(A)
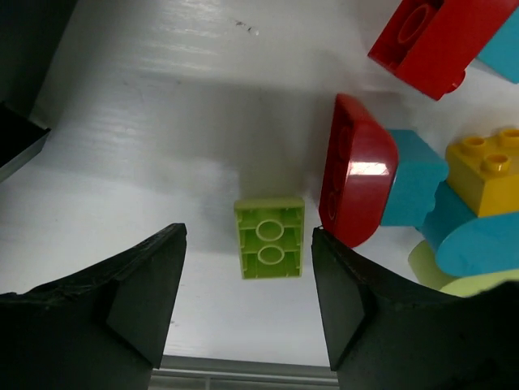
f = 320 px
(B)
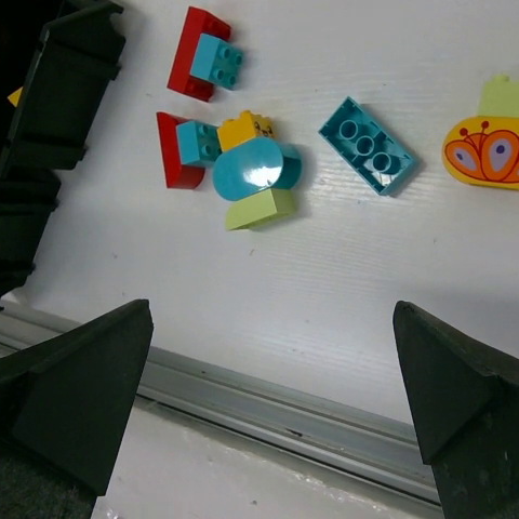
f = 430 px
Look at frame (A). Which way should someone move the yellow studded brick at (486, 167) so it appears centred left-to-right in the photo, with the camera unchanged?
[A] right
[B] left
[B] left
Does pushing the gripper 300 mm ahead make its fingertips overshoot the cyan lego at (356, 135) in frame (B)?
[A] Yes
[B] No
[A] Yes
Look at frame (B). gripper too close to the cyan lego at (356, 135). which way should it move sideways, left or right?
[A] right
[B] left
[B] left
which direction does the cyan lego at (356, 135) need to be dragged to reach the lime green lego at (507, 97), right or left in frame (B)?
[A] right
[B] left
[A] right
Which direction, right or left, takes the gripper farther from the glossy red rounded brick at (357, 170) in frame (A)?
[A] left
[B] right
[A] left
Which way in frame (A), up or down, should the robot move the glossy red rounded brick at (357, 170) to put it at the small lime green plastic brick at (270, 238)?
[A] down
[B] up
[A] down
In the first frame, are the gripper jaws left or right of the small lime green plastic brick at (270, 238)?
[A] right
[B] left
[B] left
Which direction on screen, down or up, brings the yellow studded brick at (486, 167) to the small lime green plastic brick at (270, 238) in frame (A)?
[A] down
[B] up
[A] down
